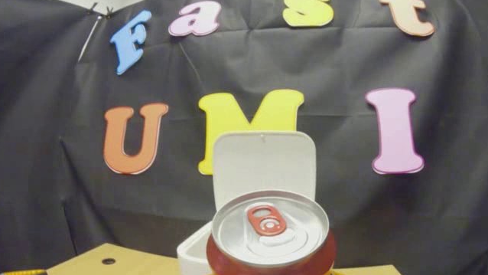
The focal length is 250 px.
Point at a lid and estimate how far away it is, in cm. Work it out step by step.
Location: (264, 162)
Endpoints: (212, 171), (315, 164)
Size in the image = sqrt((315 - 212)**2 + (171 - 164)**2) = 103 px
Real size ~ 19.3 cm
Distance from the camera = focal length * real size / size in the image = 250 * 19.3 / 103 = 46.8 cm
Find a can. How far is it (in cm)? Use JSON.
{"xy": [271, 253], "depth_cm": 9.5}
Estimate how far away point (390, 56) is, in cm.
67.6
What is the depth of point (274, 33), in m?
0.761
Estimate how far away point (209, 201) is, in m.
0.792
